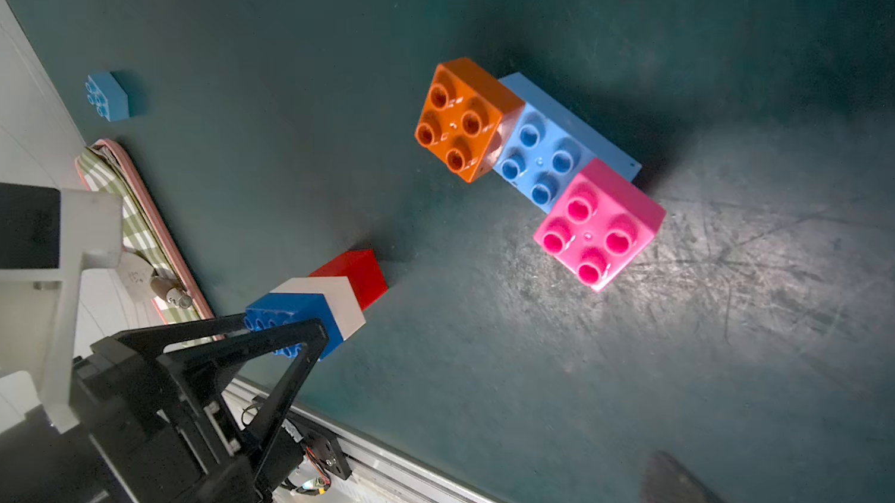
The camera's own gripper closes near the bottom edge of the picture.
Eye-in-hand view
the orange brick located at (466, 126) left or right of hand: right
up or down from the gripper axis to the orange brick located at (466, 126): up
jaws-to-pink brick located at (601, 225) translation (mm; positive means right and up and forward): 58, 35, 68
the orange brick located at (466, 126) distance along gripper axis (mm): 93
